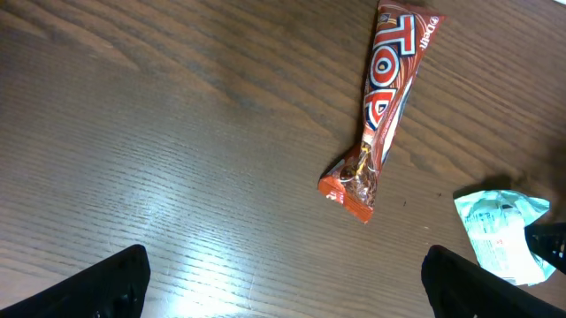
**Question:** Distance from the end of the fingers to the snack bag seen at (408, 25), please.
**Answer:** 8.0 in

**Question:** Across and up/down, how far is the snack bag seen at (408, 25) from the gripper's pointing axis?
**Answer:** right by 3.6 in; up by 2.7 in

